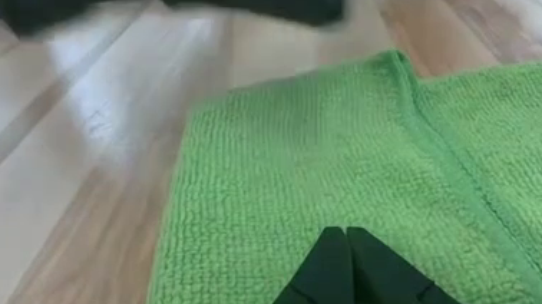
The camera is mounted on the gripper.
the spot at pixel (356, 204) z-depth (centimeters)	13
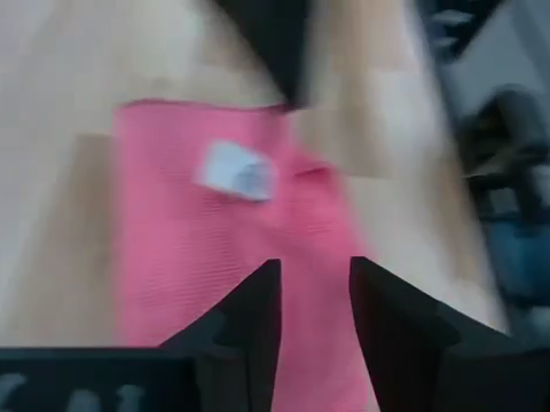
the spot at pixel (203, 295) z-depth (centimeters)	16
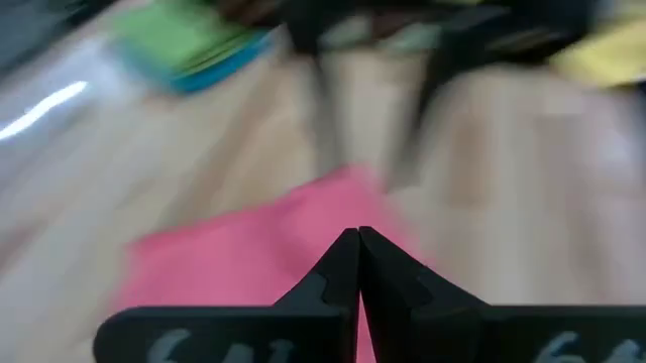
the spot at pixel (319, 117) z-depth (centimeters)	34
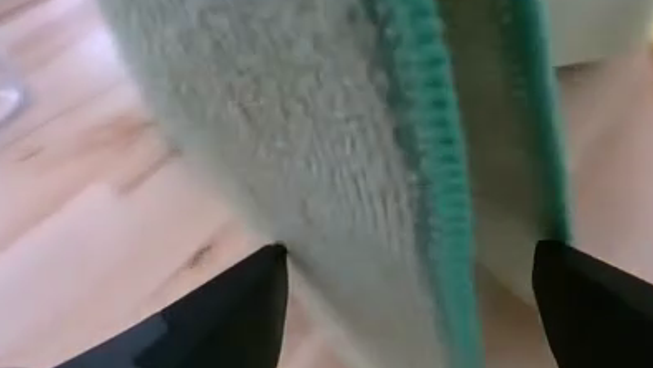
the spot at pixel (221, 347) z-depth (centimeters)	7
